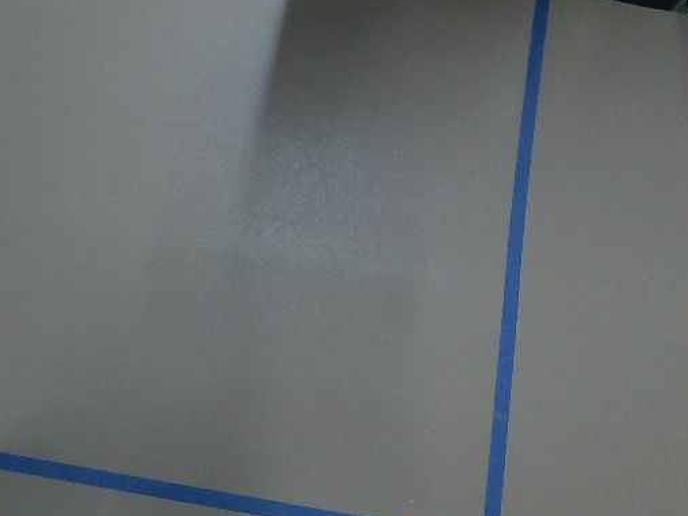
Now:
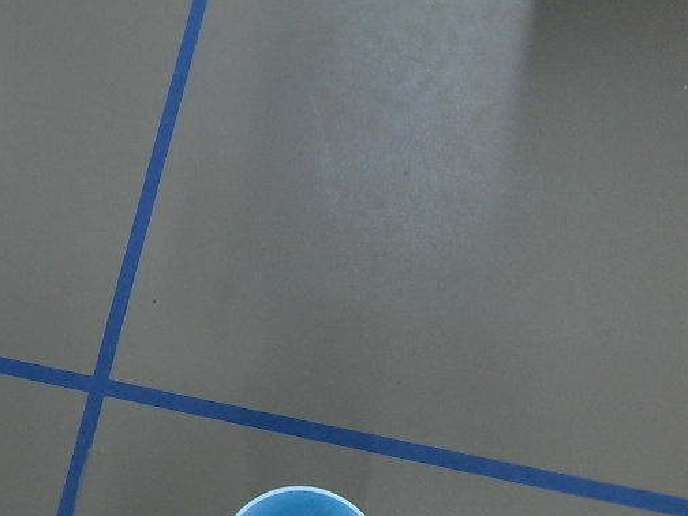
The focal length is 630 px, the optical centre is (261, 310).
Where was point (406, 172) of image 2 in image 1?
[149, 224]
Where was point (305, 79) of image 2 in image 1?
[61, 136]
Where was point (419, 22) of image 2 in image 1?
[169, 88]
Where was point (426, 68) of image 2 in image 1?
[173, 130]
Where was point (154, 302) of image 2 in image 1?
out of view
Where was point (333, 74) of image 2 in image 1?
[88, 132]
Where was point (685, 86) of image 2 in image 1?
[397, 152]
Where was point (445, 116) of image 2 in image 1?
[188, 174]
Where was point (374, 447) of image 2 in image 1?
[106, 483]
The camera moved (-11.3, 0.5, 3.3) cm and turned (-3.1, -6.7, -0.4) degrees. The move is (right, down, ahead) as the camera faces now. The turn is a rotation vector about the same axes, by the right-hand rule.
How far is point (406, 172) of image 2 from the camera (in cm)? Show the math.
Same point in image 1: (149, 224)
Lens distortion: small
Corrected for the turn = (149, 224) rotated by (3.1, 6.7, 0.4) degrees = (224, 190)
Disparity in x = 224 − 406 = -182 px
Pixels from centre = 224 − 261 = -37 px
Depth = (focal length × move right − pixels from centre × move ahead) / disparity = (630 × (-11.3) − (-37) × 3.3) / (-182) = (-7119 − (-122.1)) / (-182) = -6996.9 / (-182) = 38.4 cm
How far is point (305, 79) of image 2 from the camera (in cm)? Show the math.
Same point in image 1: (61, 136)
Lens distortion: small
Corrected for the turn = (61, 136) rotated by (3.1, 6.7, 0.4) degrees = (138, 103)
Disparity in x = 138 − 305 = -167 px
Pixels from centre = 138 − 261 = -123 px
Depth = (focal length × move right − pixels from centre × move ahead) / disparity = (630 × (-11.3) − (-123) × 3.3) / (-167) = (-7119 − (-405.9)) / (-167) = -6713.1 / (-167) = 40.2 cm
